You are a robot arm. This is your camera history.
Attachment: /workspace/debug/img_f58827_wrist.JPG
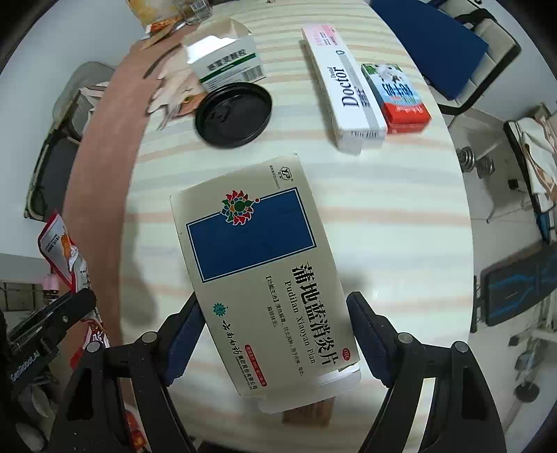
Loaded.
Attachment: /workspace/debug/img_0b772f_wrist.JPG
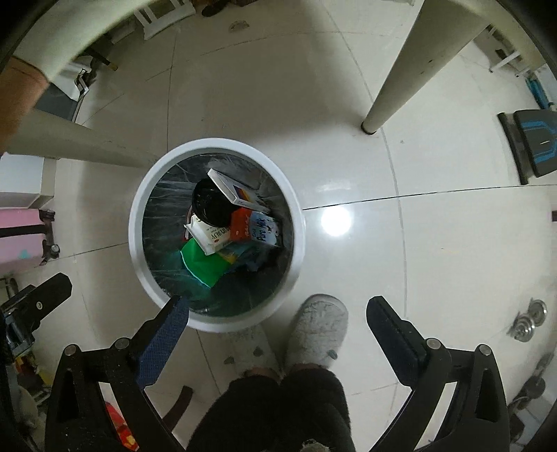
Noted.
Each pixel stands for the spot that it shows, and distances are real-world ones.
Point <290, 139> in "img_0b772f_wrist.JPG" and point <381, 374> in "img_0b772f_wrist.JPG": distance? about 24.9 inches
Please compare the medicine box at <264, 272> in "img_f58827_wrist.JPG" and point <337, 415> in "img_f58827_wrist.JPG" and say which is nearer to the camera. the medicine box at <264, 272> in "img_f58827_wrist.JPG"
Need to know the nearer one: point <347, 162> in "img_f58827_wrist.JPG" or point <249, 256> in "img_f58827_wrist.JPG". point <249, 256> in "img_f58827_wrist.JPG"
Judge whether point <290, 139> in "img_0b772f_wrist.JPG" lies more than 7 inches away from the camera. yes
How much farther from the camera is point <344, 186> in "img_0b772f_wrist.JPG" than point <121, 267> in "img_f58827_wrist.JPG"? 7.5 inches
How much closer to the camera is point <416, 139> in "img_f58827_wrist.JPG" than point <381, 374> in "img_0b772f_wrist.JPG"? 10.5 inches
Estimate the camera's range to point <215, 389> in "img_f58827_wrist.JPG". about 6.9 inches
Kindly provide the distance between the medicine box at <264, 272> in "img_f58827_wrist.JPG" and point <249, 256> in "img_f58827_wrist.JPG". about 0.4 inches
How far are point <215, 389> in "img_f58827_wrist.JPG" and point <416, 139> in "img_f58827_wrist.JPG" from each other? about 13.4 inches
